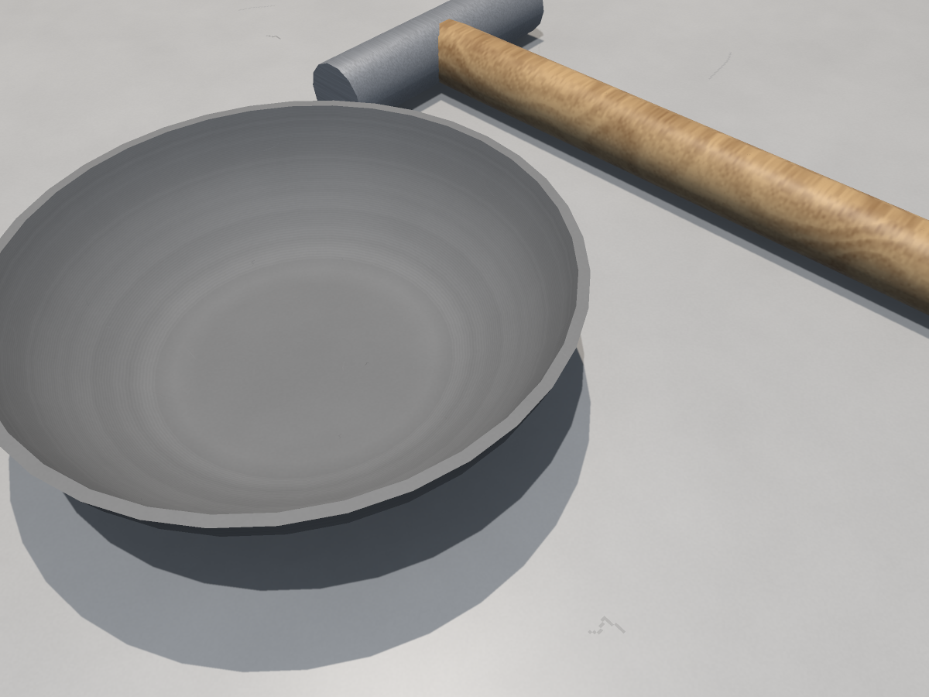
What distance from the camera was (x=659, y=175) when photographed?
283 mm

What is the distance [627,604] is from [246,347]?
0.416ft

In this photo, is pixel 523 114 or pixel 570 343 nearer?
pixel 570 343

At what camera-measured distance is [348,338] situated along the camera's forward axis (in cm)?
24.1

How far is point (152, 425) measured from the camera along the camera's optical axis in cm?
21.6

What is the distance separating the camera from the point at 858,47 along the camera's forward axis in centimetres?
36.8

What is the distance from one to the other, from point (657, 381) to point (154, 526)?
139 millimetres

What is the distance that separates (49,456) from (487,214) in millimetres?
136

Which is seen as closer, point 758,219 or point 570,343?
point 570,343

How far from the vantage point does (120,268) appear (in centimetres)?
24.2

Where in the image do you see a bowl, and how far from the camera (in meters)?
(283, 316), 0.247 meters

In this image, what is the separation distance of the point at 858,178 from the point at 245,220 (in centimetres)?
21.9

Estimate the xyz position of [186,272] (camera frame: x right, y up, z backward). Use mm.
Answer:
(-85, 23, -253)

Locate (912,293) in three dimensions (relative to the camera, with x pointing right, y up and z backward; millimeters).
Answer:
(132, 16, -243)

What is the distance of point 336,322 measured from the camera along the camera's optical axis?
0.24 m

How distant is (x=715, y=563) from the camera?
0.20 meters

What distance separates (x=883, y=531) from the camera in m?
0.20

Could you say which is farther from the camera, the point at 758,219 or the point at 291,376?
the point at 758,219
